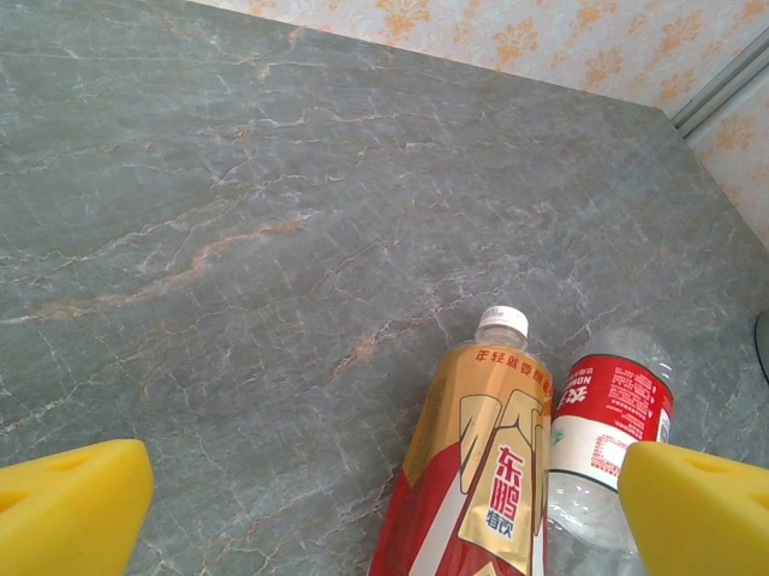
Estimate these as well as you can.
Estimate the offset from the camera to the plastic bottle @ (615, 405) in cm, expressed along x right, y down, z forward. (13.5, 6.6, 26.7)
